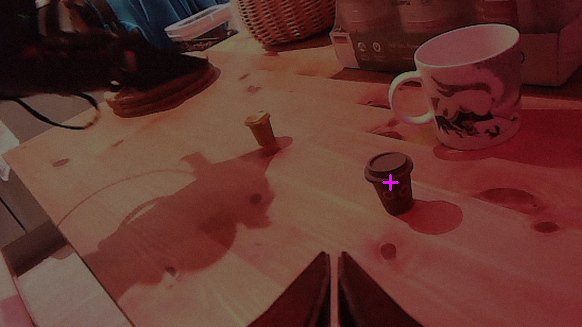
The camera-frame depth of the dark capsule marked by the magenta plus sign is 35.5 cm.
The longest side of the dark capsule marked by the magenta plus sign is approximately 4.8 cm.
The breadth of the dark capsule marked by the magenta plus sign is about 3.0 cm.
